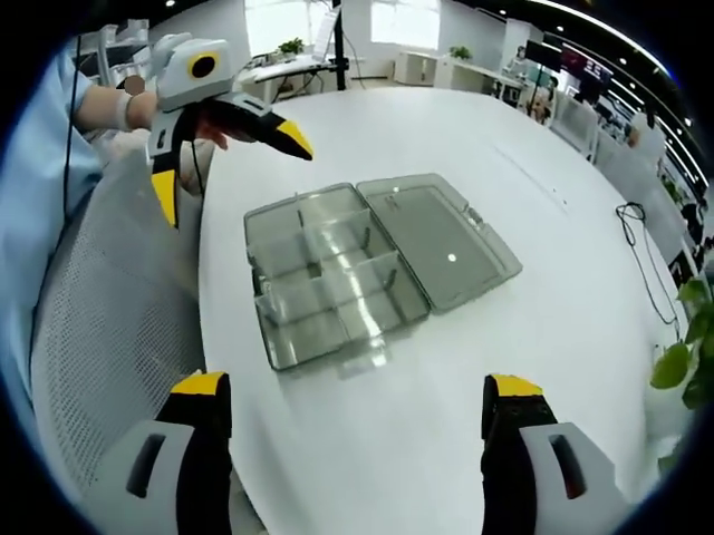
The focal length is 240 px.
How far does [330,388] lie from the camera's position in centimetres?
16.9

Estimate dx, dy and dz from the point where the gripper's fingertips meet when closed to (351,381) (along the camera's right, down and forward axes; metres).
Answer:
(-0.009, 0.024, 0.047)

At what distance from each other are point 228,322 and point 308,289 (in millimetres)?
98

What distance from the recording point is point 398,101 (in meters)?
0.547

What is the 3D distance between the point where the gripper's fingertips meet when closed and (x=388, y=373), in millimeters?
57

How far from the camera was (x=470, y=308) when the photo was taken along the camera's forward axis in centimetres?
20.5

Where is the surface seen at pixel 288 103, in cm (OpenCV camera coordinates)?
(-21.7, -52.8, 57.1)

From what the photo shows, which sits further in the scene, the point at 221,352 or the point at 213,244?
the point at 213,244

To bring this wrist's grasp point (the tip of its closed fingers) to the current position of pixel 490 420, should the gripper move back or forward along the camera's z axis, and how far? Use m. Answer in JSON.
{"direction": "back", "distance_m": 0.051}

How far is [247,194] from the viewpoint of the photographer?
30.3 cm

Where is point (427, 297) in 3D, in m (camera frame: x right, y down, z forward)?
(0.049, 0.017, 0.161)

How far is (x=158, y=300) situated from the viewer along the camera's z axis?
19.5 centimetres

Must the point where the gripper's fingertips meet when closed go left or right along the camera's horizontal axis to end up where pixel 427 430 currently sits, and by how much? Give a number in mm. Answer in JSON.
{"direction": "right", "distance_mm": 50}

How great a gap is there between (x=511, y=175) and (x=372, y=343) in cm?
40.0

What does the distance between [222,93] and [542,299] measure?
39.6 centimetres

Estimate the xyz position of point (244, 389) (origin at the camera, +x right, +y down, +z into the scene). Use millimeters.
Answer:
(-95, 98, 165)

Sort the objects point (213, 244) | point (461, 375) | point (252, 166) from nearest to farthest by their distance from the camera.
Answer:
point (461, 375)
point (213, 244)
point (252, 166)

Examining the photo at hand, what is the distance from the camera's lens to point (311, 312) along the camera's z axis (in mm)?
202

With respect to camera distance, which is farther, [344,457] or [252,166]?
[252,166]

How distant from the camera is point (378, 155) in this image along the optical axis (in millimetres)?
351

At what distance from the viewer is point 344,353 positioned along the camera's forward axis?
0.463 feet

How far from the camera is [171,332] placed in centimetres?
19.4

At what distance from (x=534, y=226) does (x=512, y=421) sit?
310mm

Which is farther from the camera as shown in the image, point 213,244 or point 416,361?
point 213,244

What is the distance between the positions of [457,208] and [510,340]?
15.1 centimetres

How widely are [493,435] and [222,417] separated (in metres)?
0.108

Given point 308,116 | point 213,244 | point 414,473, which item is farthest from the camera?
point 308,116
